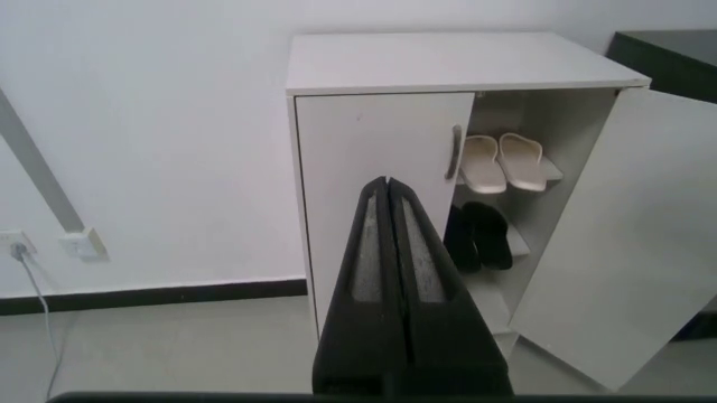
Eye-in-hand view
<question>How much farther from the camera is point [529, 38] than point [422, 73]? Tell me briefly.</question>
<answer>Close to 5.8 in.</answer>
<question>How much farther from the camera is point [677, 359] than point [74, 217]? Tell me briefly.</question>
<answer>Close to 5.4 in.</answer>
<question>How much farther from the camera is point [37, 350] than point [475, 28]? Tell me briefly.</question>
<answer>Close to 9.6 in.</answer>
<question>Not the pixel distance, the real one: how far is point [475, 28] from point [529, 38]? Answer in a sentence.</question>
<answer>My estimate is 3.6 in.</answer>
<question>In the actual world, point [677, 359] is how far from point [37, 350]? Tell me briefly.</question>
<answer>Best guess: 61.3 in.</answer>
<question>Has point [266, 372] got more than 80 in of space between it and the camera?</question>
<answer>Nope</answer>
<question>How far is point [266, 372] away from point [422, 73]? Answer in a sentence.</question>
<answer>The distance is about 29.1 in.</answer>
